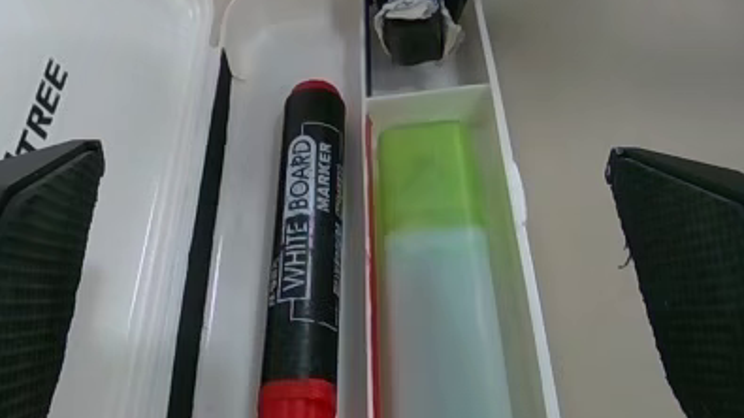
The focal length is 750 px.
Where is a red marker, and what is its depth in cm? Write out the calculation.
Location: (298, 392)
Endpoints: (269, 318), (338, 321)
Size in pixels = √((338 - 269)² + (321 - 318)²) = 69 px
True size ≈ 1.7 cm
Distance from the camera = focal length · true size / size in pixels = 750 · 1.7 / 69 = 18.5 cm
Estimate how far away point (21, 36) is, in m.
0.177
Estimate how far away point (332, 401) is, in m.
0.173
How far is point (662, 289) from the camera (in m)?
0.089
